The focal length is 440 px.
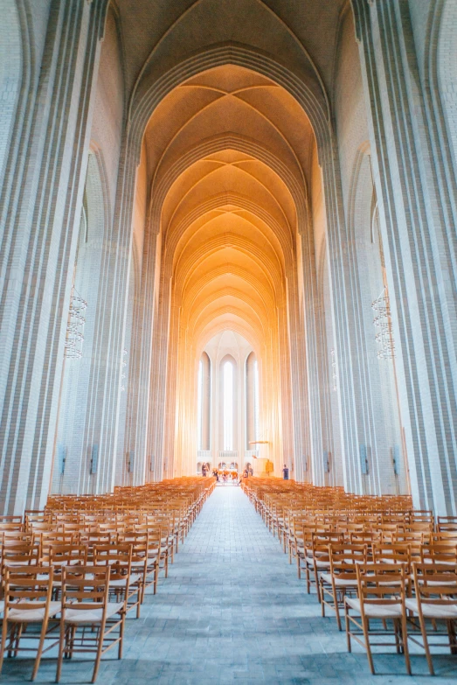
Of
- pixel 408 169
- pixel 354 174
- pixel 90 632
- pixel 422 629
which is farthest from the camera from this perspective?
pixel 354 174

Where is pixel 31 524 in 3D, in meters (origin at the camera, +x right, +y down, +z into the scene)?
(-2.95, 2.72, 6.57)

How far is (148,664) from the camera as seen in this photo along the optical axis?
144 inches

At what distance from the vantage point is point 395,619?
3.87 meters

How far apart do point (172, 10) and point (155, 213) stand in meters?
8.79

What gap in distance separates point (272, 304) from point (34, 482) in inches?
1162

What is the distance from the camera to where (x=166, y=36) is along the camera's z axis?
57.4 feet

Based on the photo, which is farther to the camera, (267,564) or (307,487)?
(307,487)

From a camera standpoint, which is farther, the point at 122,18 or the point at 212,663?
the point at 122,18

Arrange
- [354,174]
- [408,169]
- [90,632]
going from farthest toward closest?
1. [354,174]
2. [408,169]
3. [90,632]

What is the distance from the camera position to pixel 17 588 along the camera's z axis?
507cm

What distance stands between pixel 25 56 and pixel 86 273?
7.55 m

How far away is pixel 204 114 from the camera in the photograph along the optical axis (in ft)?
72.4

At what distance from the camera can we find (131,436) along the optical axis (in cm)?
2086

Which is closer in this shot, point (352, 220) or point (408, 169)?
point (408, 169)

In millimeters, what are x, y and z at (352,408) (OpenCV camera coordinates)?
(4168, 2201, 14742)

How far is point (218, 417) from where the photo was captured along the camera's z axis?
178 ft

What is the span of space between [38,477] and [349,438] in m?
9.91

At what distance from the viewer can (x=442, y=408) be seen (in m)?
8.34

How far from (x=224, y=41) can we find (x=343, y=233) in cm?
999

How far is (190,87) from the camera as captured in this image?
2016 centimetres

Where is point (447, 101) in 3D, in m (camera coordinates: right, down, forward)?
(4.87, -5.35, 9.74)

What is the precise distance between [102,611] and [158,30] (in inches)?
788
